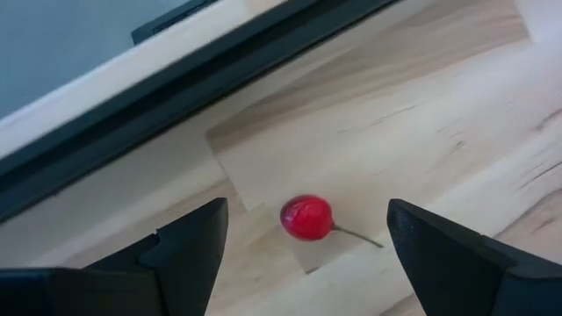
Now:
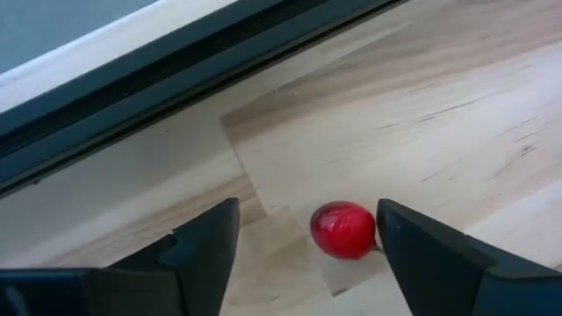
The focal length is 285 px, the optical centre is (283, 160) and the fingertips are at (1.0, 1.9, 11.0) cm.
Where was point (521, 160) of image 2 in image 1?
[455, 153]
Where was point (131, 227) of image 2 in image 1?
[136, 227]
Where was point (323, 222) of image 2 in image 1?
[290, 213]
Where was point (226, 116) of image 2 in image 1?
[210, 130]
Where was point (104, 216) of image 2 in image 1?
[112, 219]
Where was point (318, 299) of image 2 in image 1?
[294, 277]
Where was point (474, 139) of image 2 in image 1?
[416, 137]
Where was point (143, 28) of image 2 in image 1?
[137, 64]
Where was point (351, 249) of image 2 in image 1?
[314, 232]
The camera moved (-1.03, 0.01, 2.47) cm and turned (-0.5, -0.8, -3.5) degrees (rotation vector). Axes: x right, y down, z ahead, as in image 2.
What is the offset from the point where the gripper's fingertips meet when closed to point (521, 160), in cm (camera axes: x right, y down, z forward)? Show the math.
Match in image 1: (455, 153)
Lens distortion: small
Corrected for the turn = (455, 153) rotated by (0.5, 0.8, 3.5) degrees = (461, 161)
Parallax in x = 461 - 521 = -60 px
Pixels from centre = 461 - 283 = 178 px
Depth = (focal length * move right - pixels from centre * move ahead) / parallax = (285 * (-1.03) - 178 * 2.47) / (-60) = (-293.55 - 439.66) / (-60) = -733.21 / (-60) = 12.2 cm
Right of the camera = (x - centre x) * depth / focal length = (521 - 283) * 12.2 / 285 = 10.2 cm
Down from the camera = (y - centre y) * depth / focal length = (160 - 160) * 12.2 / 285 = 0.0 cm
From the fingertips = (right, down, depth) - fingertips = (10.2, 0.0, 12.2) - (1.0, 1.9, 11.0) = (9.2, -1.9, 1.2) cm
Between the fingers? no
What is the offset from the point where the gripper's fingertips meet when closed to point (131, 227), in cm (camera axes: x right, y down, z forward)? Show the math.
Match in image 1: (136, 227)
Lens distortion: small
Corrected for the turn = (136, 227) rotated by (0.5, 0.8, 3.5) degrees = (138, 215)
Parallax in y = 215 - 227 = -12 px
Pixels from centre = 215 - 160 = 55 px
Depth = (focal length * move down - pixels from centre * move ahead) / parallax = (285 * 0.01 - 55 * 2.47) / (-12) = (2.85 - 135.85) / (-12) = -133 / (-12) = 11.1 cm
Right of the camera = (x - centre x) * depth / focal length = (131 - 283) * 11.1 / 285 = -5.9 cm
Down from the camera = (y - centre y) * depth / focal length = (227 - 160) * 11.1 / 285 = 2.6 cm
From the fingertips = (right, down, depth) - fingertips = (-5.9, 2.6, 11.1) - (1.0, 1.9, 11.0) = (-6.9, 0.7, 0.1) cm
Between the fingers? no
